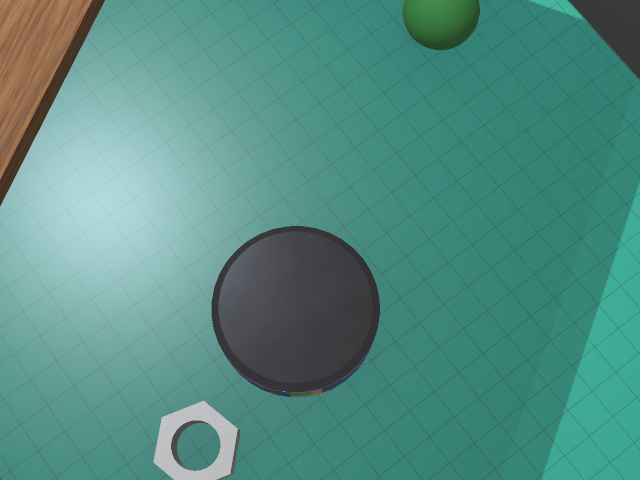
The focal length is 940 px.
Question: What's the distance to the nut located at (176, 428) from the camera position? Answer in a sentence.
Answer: The nut located at (176, 428) appears at a camera distance of 0.469m.

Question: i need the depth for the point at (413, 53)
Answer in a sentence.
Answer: From the viewpoint of this photo, the point at (413, 53) is 0.544m away.

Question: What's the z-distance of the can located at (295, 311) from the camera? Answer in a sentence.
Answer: The camera depth at the can located at (295, 311) is 0.470m.

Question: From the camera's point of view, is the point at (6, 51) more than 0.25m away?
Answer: Yes.

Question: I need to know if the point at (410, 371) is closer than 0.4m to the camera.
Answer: No.

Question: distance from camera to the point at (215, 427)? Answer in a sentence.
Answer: The depth of the point at (215, 427) is 0.469m.

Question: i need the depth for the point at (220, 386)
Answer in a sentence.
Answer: Along the camera's viewing axis, the point at (220, 386) is 0.495m out.

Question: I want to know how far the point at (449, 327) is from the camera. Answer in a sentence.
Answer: From the look of it, the point at (449, 327) is 0.503m from the camera.

